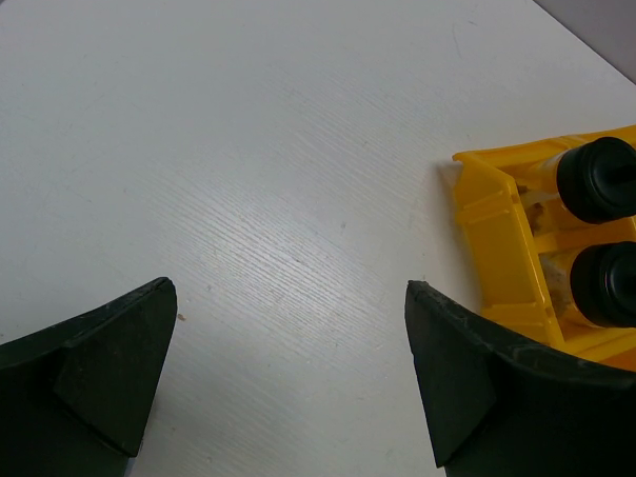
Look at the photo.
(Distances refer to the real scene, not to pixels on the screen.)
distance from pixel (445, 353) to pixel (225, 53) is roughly 13.1 inches
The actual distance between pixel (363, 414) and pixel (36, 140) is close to 13.0 inches.
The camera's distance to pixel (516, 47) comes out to 17.8 inches.
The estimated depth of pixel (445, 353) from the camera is 4.2 inches.
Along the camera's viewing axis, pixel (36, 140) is 11.8 inches out.
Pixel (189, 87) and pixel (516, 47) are 13.8 inches apart.
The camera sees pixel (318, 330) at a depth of 13.2 inches.
